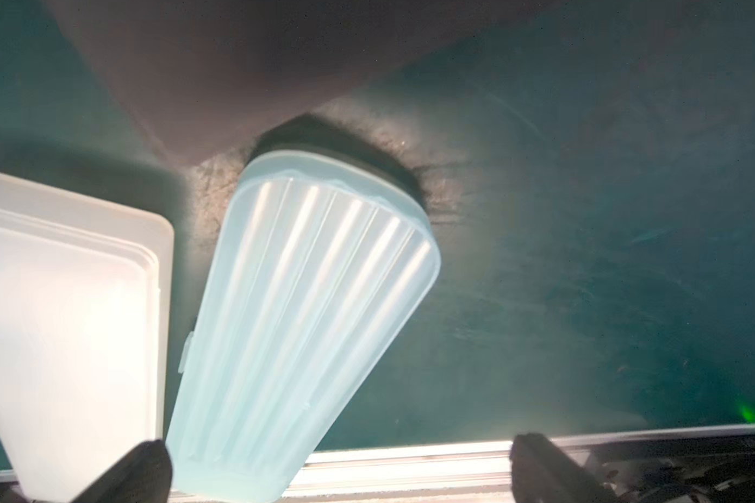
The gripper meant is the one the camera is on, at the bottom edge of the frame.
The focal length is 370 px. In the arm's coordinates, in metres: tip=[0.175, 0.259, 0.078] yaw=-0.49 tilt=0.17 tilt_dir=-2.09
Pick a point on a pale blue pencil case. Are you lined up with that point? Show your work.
Pale blue pencil case: pixel (303, 318)
Spot straight below the gripper: (336, 316)
Gap right in the picture ≈ -0.012 m
Gap up in the picture ≈ -0.001 m
Picture right, in the arm's axes = (cos(yaw), sin(yaw)) = (cos(-0.49), sin(-0.49)) = (0.882, -0.471)
Picture up, in the arm's axes = (-sin(yaw), cos(yaw)) = (0.471, 0.882)
Move = gap right · picture right + gap up · picture up = -0.012 · (0.882, -0.471) + (-0.001) · (0.471, 0.882) = (-0.011, 0.005) m
Target = tip + move = (0.175, 0.259) + (-0.011, 0.005) = (0.164, 0.264) m
Length of the move = √((-0.011)² + 0.005²) = 0.012 m
Lined up (within 0.02 m)? 0.012 < 0.02, so yes
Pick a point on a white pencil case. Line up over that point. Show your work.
White pencil case: pixel (50, 312)
Spot straight below the gripper: (336, 316)
Gap right in the picture ≈ -0.103 m
Gap up in the picture ≈ 0.006 m
Picture right, in the arm's axes = (cos(yaw), sin(yaw)) = (cos(-0.49), sin(-0.49)) = (0.882, -0.471)
Picture up, in the arm's axes = (-sin(yaw), cos(yaw)) = (0.471, 0.882)
Move = gap right · picture right + gap up · picture up = -0.103 · (0.882, -0.471) + 0.006 · (0.471, 0.882) = (-0.088, 0.054) m
Target = tip + move = (0.175, 0.259) + (-0.088, 0.054) = (0.087, 0.313) m
Length of the move = √((-0.088)² + 0.054²) = 0.103 m
Lined up before the move (within 0.02 m)? 0.103 ≥ 0.02, so no
